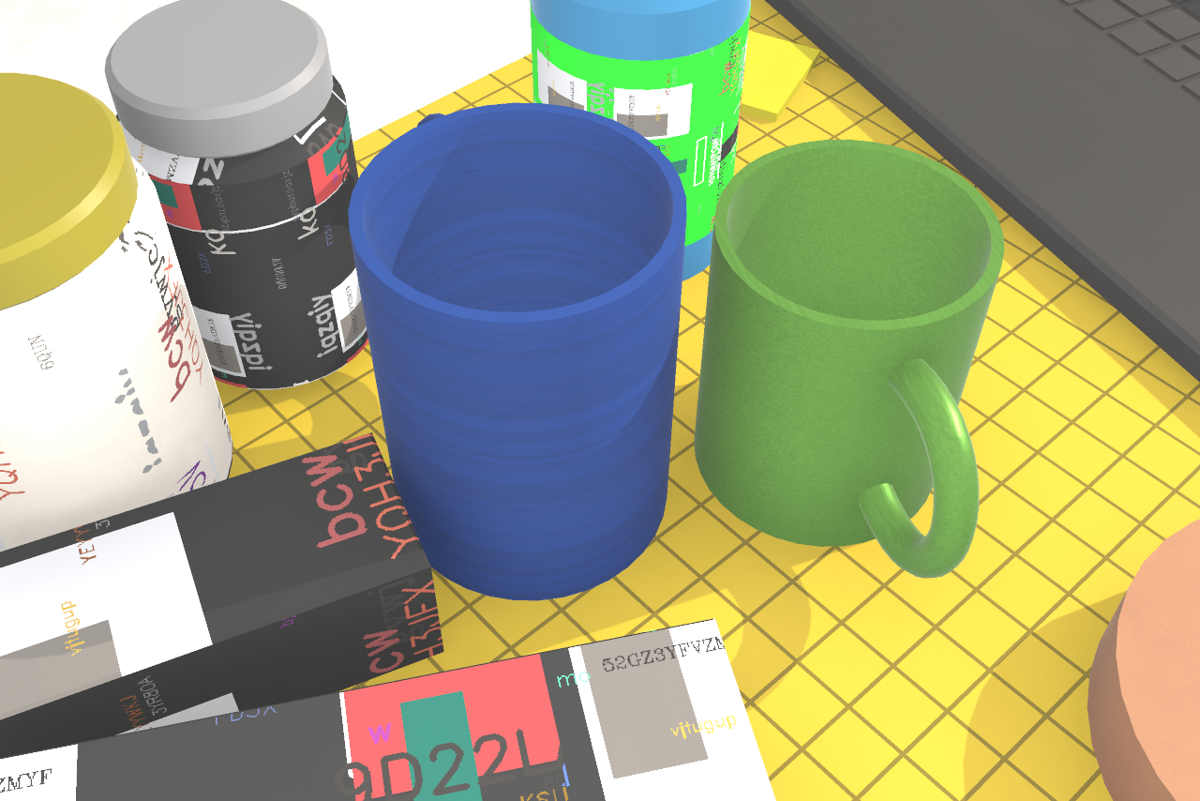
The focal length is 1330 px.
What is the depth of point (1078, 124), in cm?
46.6
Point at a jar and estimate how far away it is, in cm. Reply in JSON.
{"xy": [248, 180], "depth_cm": 33.3}
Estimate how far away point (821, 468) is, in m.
0.336
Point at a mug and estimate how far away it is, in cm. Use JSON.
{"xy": [530, 396], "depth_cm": 28.8}
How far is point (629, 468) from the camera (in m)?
0.323
